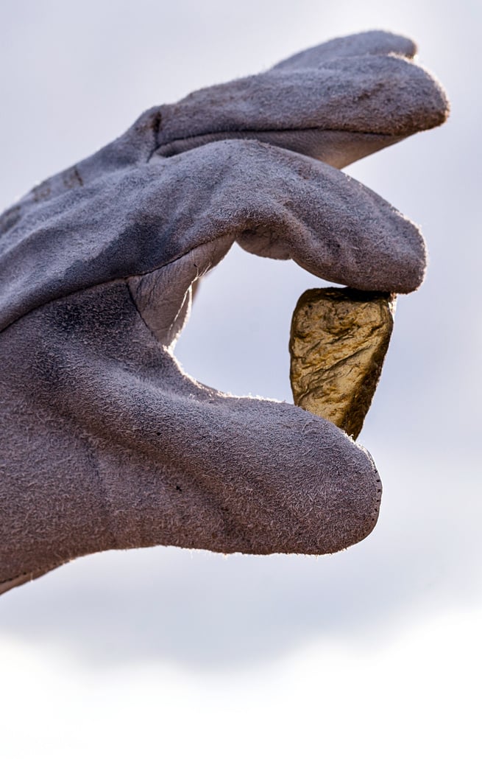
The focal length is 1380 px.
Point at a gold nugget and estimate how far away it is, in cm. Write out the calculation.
Location: (339, 351)
Endpoints: (329, 420), (349, 287)
Size in pixels = √((349 − 329)² + (420 − 287)²) = 134 px
True size ≈ 3.6 cm
Depth = focal length × true size / size in pixels = 1380 × 3.6 / 134 = 37.1 cm
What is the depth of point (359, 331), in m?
0.371
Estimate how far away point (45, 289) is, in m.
0.360
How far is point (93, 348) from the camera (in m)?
0.358
